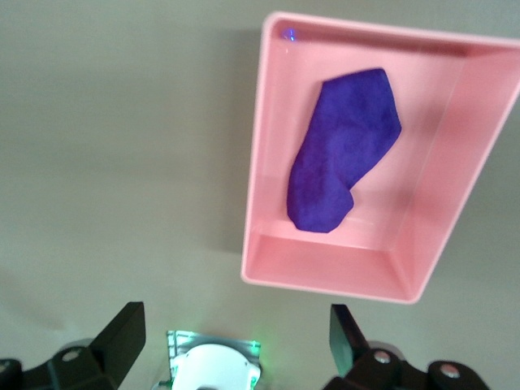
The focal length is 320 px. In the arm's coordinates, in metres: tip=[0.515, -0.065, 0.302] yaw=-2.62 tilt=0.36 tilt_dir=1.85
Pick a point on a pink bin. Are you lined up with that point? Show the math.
Pink bin: pixel (325, 277)
Going straight down, the gripper lands at: (271, 140)
Error right in the picture ≈ 0.081 m
Error up in the picture ≈ -0.177 m
Picture right, in the arm's axes = (cos(yaw), sin(yaw)) = (cos(-2.62), sin(-2.62)) = (-0.867, -0.498)
Picture up, in the arm's axes = (-sin(yaw), cos(yaw)) = (0.498, -0.867)
Move = error right × picture right + error up × picture up = 0.081 × (-0.867, -0.498) + (-0.177) × (0.498, -0.867) = (-0.158, 0.113) m
New position = tip + move = (0.515, -0.065) + (-0.158, 0.113) = (0.357, 0.048) m
Distance to move = √((-0.158)² + 0.113²) = 0.194 m
Lined up (within 0.02 m)? 0.194 ≥ 0.02, so no
